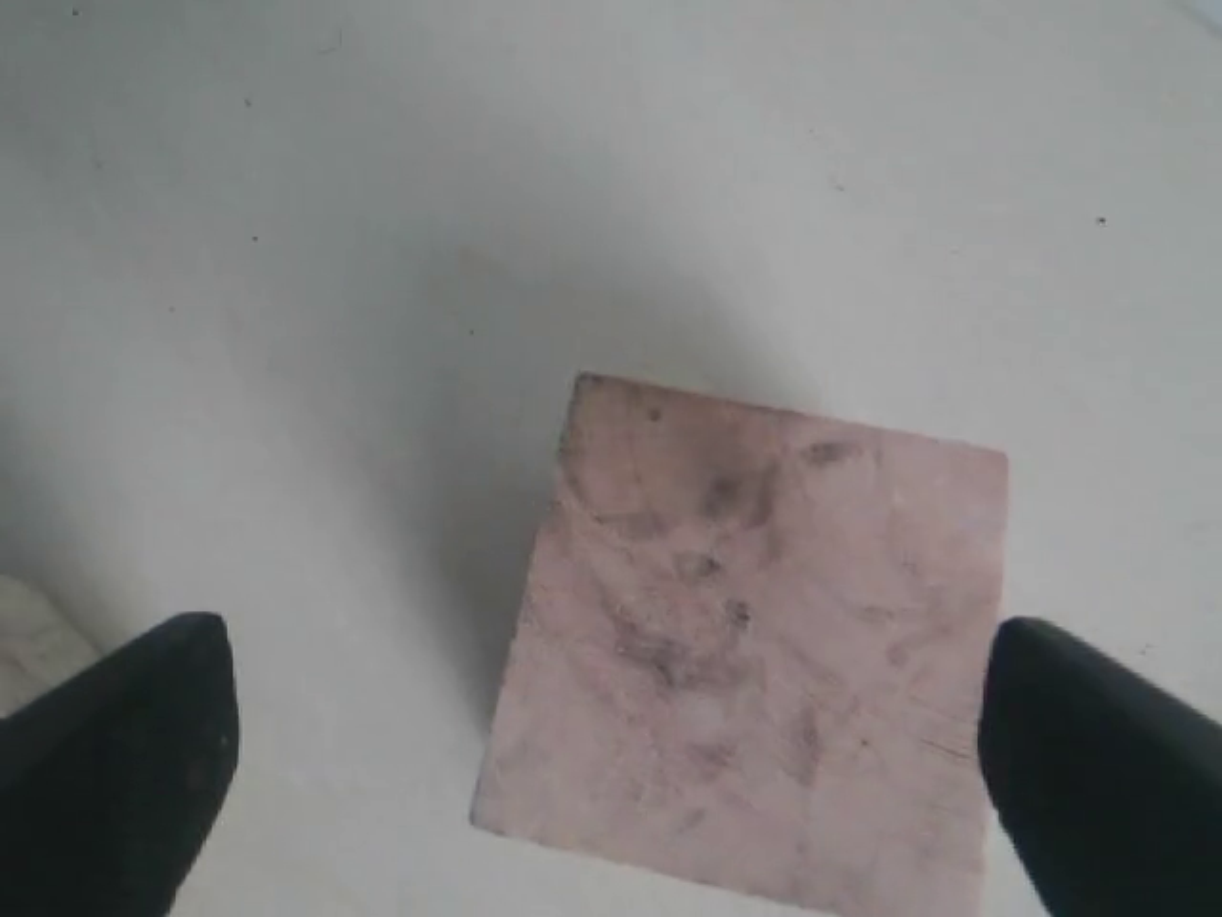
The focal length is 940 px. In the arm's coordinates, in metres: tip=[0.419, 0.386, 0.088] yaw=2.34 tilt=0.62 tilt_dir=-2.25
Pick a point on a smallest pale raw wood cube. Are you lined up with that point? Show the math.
Smallest pale raw wood cube: at (739, 705)
Going straight down, the gripper lands at: (614, 671)
Gap right in the image: about 0.018 m
Gap up in the image: about -0.005 m
Image right, in the arm's axes = (cos(yaw), sin(yaw)) = (cos(2.34), sin(2.34)) = (-0.696, 0.718)
Image up, in the arm's axes = (-sin(yaw), cos(yaw)) = (-0.718, -0.696)
Move = gap right * image right + gap up * image up = 0.018 * (-0.696, 0.718) + (-0.005) * (-0.718, -0.696) = (-0.009, 0.016) m
New position = tip + move = (0.419, 0.386) + (-0.009, 0.016) = (0.410, 0.402) m
Length of the move = sqrt((-0.009)^2 + 0.016^2) = 0.018 m
Lined up (within 0.02 m)? 0.018 < 0.02, so yes
